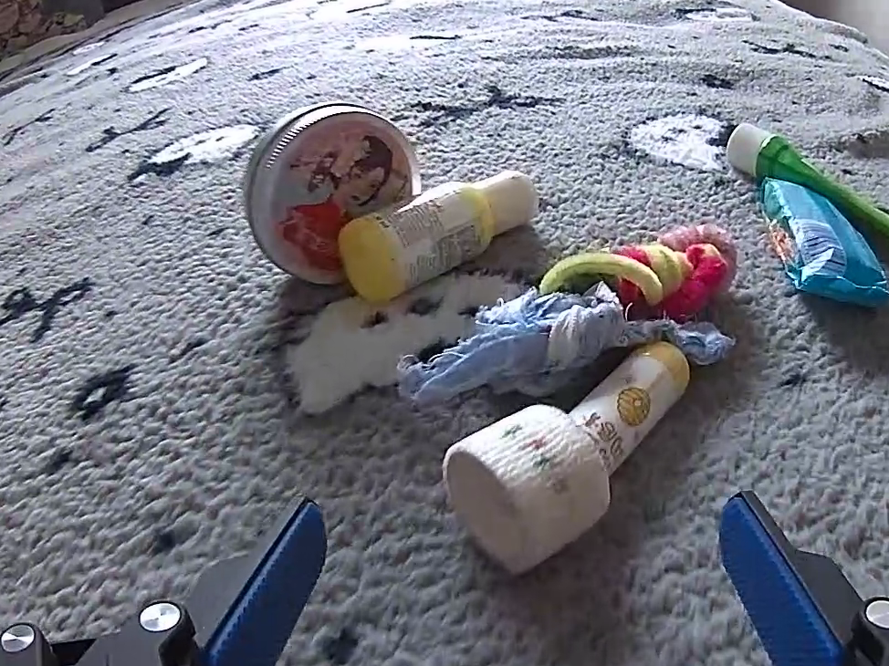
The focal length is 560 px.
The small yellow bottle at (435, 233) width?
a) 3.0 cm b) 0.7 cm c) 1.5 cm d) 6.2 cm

a)

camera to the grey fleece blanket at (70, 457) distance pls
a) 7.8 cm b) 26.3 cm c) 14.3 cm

c)

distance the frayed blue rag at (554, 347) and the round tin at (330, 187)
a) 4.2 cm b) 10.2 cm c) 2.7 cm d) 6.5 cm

b)

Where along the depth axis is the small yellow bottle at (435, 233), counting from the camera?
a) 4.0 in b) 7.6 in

b)

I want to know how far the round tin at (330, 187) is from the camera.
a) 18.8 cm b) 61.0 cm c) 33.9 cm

a)

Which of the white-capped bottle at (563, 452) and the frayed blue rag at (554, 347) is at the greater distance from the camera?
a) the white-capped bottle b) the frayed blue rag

b)

